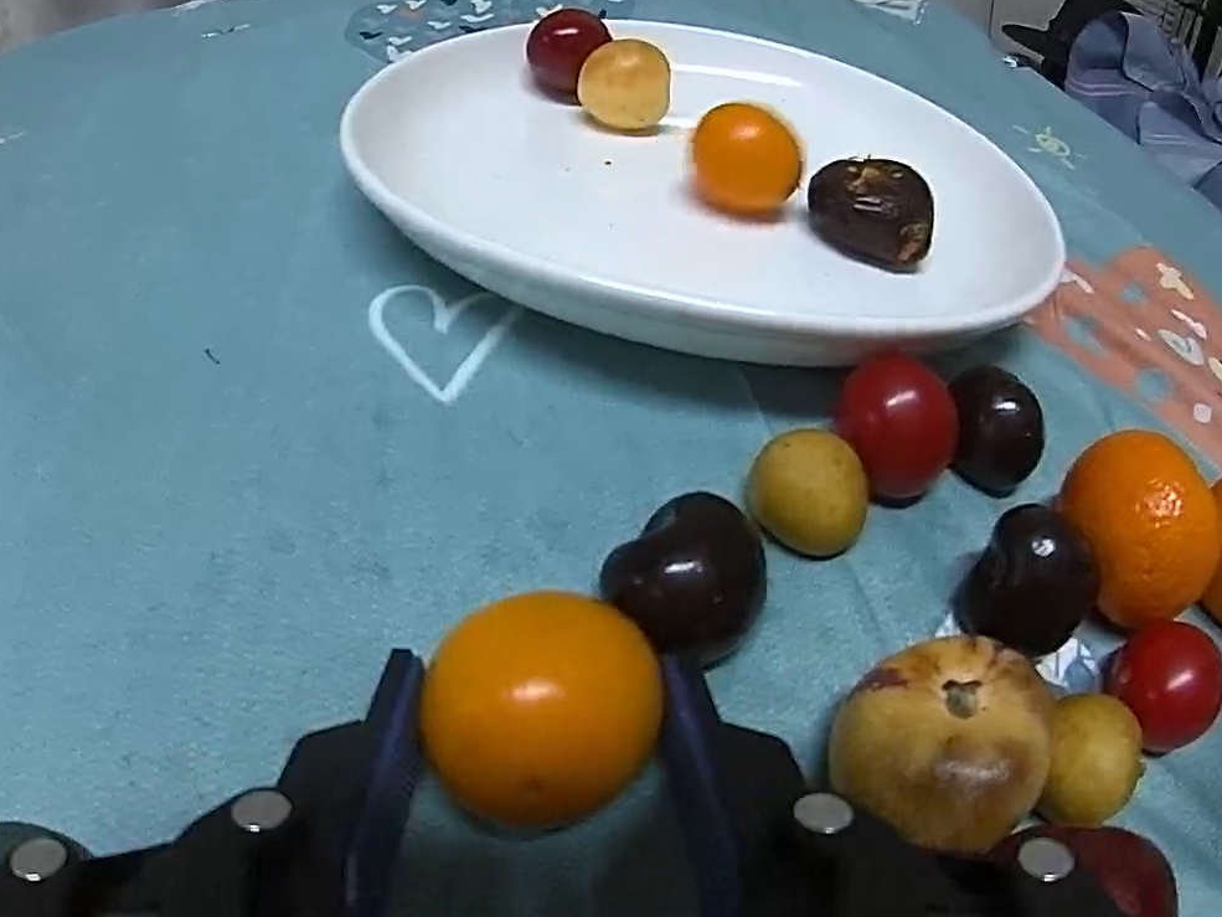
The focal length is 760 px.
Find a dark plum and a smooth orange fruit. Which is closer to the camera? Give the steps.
Dark plum: pixel (689, 571), depth ≈ 13.0 cm
Smooth orange fruit: pixel (542, 707), depth ≈ 9.9 cm
Comparison: 9.9 < 13.0
Closer: smooth orange fruit
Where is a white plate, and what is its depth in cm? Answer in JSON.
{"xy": [490, 184], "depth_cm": 25.2}
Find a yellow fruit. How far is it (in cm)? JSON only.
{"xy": [627, 84], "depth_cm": 27.2}
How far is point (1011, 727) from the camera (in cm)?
10.0
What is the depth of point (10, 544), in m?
0.148
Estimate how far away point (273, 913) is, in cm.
6.5
